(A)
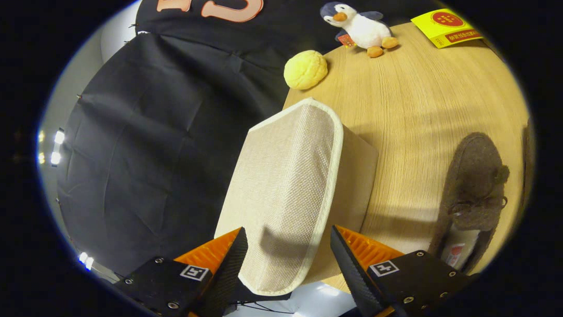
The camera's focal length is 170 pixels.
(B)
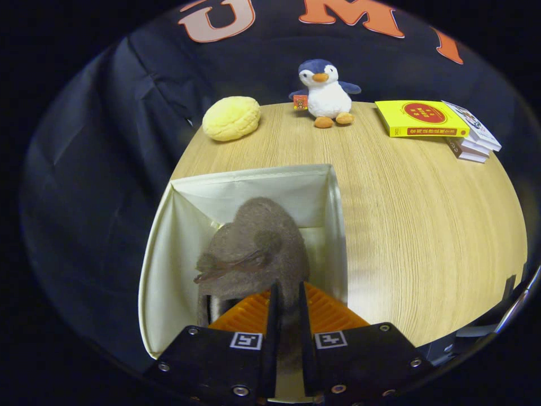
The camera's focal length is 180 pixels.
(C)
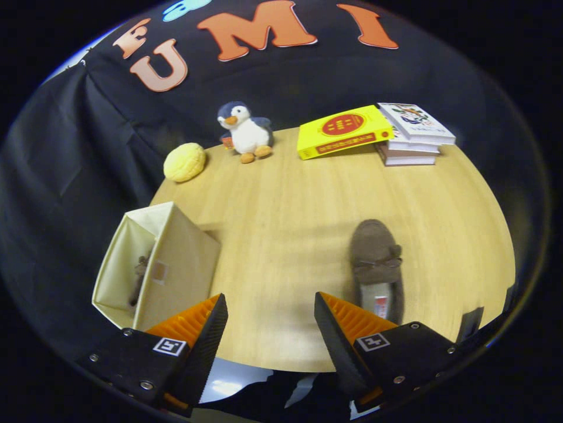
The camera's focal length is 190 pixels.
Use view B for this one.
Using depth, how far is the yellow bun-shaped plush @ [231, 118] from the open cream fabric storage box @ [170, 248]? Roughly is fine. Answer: 382 millimeters.
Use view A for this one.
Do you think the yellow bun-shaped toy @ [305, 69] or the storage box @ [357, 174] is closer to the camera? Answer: The storage box.
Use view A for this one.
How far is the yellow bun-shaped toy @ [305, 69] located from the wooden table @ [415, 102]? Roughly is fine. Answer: 353 millimeters.
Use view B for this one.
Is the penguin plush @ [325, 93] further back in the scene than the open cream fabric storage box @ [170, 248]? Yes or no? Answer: Yes.
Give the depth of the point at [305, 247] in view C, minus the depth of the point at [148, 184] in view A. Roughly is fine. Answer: -319 millimeters.
